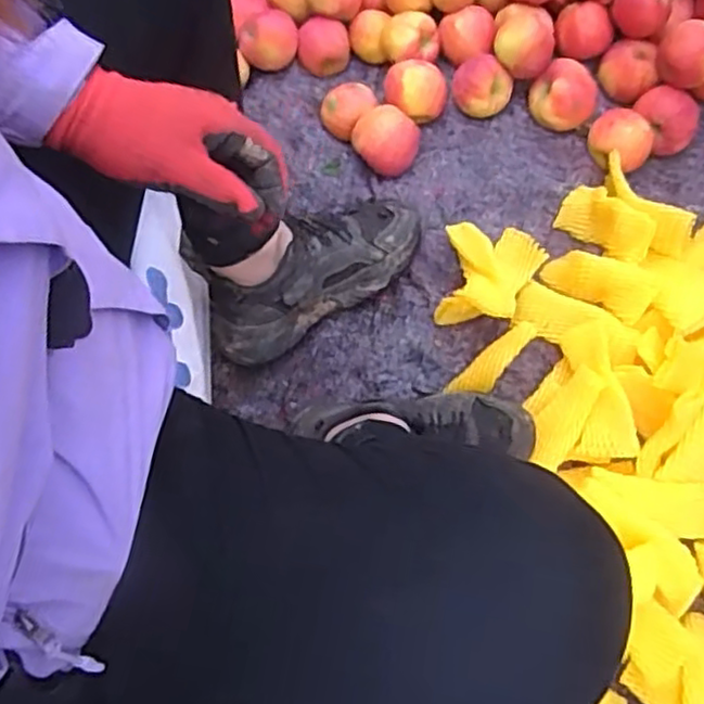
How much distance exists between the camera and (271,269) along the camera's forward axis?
33.76 inches

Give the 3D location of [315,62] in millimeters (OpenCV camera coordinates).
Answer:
(-52, -410, 1021)

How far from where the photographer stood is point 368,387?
90.7 centimetres

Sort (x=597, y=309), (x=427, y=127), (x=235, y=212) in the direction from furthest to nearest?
(x=427, y=127), (x=597, y=309), (x=235, y=212)

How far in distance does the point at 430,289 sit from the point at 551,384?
193 millimetres

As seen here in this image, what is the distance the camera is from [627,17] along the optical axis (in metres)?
0.93

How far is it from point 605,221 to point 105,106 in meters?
0.62

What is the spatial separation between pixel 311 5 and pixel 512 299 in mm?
507

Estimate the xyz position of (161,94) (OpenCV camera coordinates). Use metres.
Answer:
(-0.123, -0.166, 0.472)

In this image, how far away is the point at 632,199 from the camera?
2.774 feet

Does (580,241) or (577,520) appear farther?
(580,241)

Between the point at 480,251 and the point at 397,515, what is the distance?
53.0 centimetres

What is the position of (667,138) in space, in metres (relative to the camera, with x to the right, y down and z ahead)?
(0.410, -0.278, 0.915)

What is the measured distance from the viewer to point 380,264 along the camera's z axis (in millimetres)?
890

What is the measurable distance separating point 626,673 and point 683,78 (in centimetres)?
70.9

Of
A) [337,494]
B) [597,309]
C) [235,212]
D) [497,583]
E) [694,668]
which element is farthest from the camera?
[597,309]

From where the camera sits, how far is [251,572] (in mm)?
406

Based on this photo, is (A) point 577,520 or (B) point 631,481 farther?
(B) point 631,481

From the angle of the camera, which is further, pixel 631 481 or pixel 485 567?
pixel 631 481

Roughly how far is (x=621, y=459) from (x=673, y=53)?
20.45 inches

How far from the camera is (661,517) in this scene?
76.0 cm

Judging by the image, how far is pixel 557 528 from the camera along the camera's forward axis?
1.324 ft

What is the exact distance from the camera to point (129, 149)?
18.06 inches
